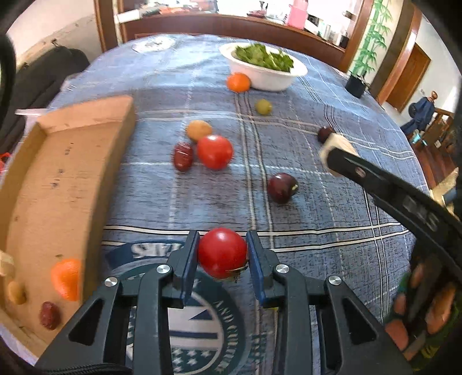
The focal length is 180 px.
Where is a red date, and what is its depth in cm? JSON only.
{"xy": [183, 154], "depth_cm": 16.0}
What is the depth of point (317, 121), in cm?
23.5
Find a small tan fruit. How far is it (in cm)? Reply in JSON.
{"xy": [198, 129], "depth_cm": 17.4}
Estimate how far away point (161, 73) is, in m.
0.27
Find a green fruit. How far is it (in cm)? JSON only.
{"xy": [263, 107], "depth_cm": 21.6}
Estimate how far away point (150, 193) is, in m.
0.15
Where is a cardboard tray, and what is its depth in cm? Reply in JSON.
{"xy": [72, 142], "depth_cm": 17.4}
